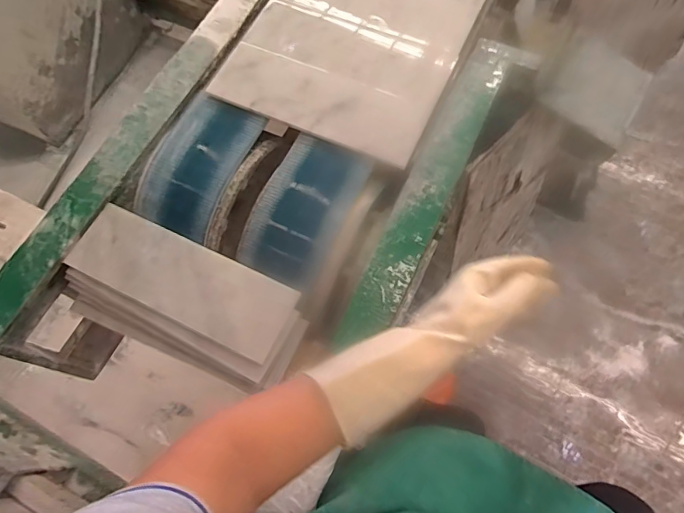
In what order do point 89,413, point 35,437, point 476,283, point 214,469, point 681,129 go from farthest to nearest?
point 681,129 > point 89,413 > point 35,437 > point 476,283 > point 214,469

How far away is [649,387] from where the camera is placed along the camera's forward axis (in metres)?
1.178

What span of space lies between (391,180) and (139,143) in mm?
371

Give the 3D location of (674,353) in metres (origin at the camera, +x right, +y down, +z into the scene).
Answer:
(0.858, 0.250, 1.202)

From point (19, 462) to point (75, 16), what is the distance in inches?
47.07

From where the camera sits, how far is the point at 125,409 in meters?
1.229

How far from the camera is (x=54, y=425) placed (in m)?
1.198

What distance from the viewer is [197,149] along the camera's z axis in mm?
636

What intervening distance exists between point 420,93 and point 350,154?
13.5 centimetres

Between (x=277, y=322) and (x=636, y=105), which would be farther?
(x=636, y=105)

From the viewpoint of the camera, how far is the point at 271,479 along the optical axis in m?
0.354

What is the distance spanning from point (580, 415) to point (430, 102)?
92.2cm

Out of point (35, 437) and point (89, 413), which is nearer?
point (35, 437)

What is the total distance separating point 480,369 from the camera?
1.170 metres

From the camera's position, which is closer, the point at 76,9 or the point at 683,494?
the point at 683,494

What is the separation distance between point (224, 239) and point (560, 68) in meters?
0.889

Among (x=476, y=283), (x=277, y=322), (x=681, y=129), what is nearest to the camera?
(x=476, y=283)

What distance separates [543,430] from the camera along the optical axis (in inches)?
45.69

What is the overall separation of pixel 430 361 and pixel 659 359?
1.099 m

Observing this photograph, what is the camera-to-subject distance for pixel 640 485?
3.619ft

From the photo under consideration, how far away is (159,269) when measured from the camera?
60.5 cm

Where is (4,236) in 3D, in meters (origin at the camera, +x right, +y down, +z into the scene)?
(-0.520, -0.031, 0.719)

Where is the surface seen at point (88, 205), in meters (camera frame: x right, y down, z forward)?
(-0.349, -0.070, 0.641)
